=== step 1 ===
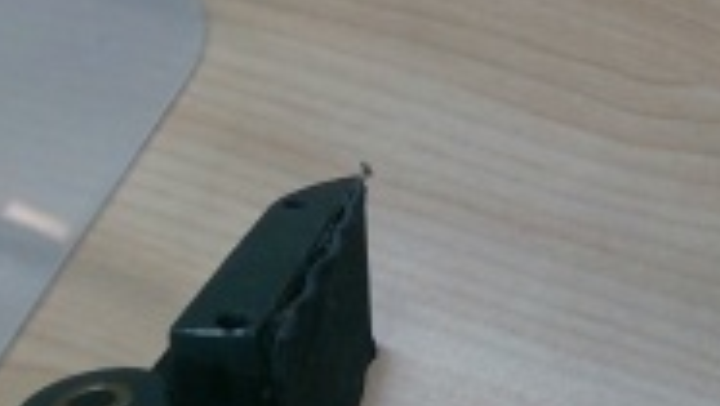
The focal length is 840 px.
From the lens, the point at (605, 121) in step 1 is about 7.9 inches away.
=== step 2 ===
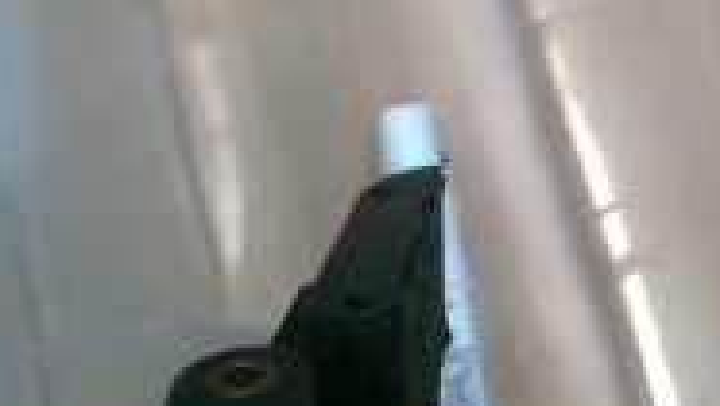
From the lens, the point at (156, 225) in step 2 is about 8.8 inches away.
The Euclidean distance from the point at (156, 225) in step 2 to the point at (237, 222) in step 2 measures 0.8 inches.
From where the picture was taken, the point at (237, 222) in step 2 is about 8.7 inches away.
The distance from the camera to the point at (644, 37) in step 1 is 8.2 inches.
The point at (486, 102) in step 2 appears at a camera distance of 8.6 inches.
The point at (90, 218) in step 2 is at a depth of 8.9 inches.
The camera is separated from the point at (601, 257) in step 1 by 7.3 inches.
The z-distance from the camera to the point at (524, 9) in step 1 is 8.6 inches.
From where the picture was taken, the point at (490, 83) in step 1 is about 8.3 inches away.
